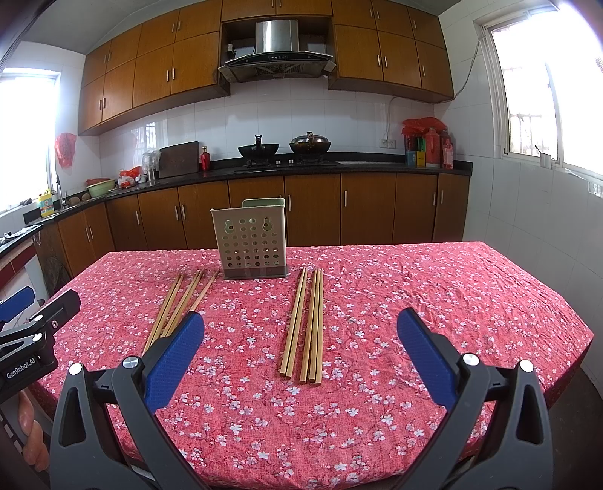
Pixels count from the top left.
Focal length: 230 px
- What's the depth of the point at [228, 63] in this frame?
- Around 1.28m
- Straight-line distance, the point at [200, 210] to the point at [118, 213]?
- Around 0.80m
- I'd like to know the distance between the point at [456, 294] and the point at [384, 213].
- Around 1.37m
